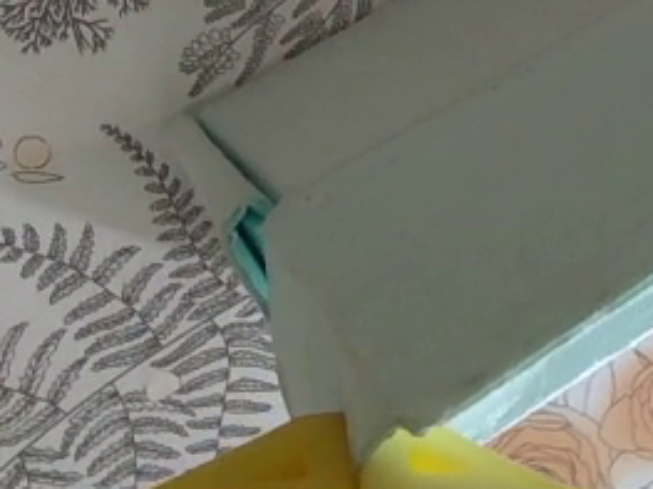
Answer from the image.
<question>Determine whether the surface at <132, 177> is positioned at a distance of less than 0.15 meters from the camera.</question>
<answer>No</answer>
<question>The surface at <11, 388> is further than the surface at <626, 209> by how much? No need to be exact. Use a full sentence.</question>
<answer>Behind the surface at <626, 209>, at a greater camera distance, sits the surface at <11, 388>, by 0.11 meters.</answer>
<question>What's the distance between the surface at <11, 388> and the surface at <172, 440>? No need to be exact. Use a full sentence.</question>
<answer>The distance separating the surface at <11, 388> and the surface at <172, 440> is roughly 0.04 meters.</answer>
<question>Distance of the surface at <172, 440> from the lens? No need to be exact. Use a full sentence.</question>
<answer>The range from the camera to the surface at <172, 440> is 0.22 meters.</answer>
<question>I'm trying to figure out if the surface at <629, 261> or the surface at <324, 21> is closer to the camera. Which? Use a full sentence.</question>
<answer>The nearer to the camera, of the surface at <629, 261> and the surface at <324, 21>, is the surface at <629, 261>.</answer>
<question>How far is the surface at <177, 229> from me, looking through this camera? No need to be exact. Use a full sentence.</question>
<answer>Measured from the camera, the surface at <177, 229> is 0.21 meters away.</answer>
<question>Estimate how far the surface at <177, 229> lies from the surface at <626, 209> in the physical scene. No need to be exact. Use a full sentence.</question>
<answer>The surface at <626, 209> and the surface at <177, 229> are 0.13 meters apart.</answer>
